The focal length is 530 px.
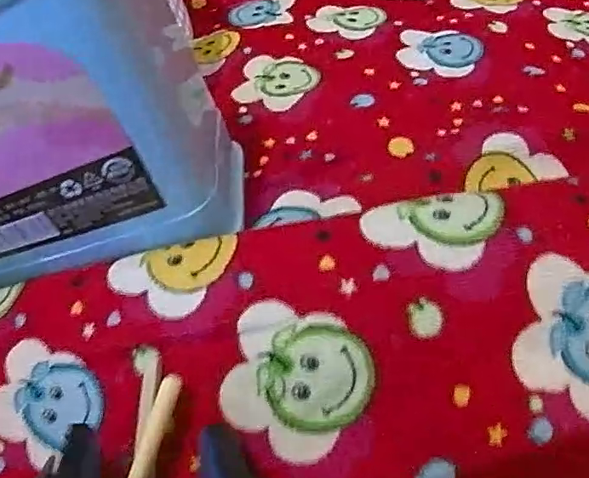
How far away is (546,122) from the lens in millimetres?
168

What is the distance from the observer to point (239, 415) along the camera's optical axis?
121 millimetres

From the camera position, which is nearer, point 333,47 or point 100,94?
point 100,94

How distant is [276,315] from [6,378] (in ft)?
0.28

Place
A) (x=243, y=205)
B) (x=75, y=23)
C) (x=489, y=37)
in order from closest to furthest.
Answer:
(x=75, y=23), (x=243, y=205), (x=489, y=37)

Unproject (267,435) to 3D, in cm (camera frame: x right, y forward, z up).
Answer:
(-0.5, 11.7, -4.6)

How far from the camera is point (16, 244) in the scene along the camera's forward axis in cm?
14.8

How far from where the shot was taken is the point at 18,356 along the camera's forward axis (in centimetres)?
13.9

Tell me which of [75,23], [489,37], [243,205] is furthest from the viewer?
[489,37]

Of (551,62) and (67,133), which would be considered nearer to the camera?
(67,133)

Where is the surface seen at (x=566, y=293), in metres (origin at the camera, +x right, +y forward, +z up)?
(0.069, 0.117, -0.011)

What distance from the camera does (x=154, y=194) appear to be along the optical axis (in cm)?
14.5

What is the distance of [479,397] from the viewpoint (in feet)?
0.36

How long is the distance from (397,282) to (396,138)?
2.91 inches

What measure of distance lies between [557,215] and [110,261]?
0.13m

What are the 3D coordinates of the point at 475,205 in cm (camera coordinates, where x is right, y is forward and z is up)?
(4.9, 13.4, 1.0)

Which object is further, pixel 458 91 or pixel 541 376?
pixel 458 91

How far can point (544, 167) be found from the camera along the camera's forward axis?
0.505ft

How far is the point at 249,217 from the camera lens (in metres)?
0.18

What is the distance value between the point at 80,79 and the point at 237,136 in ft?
0.32

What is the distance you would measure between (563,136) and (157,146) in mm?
133

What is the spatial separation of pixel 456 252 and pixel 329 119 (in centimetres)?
8.9

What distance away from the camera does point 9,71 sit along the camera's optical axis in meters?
0.10
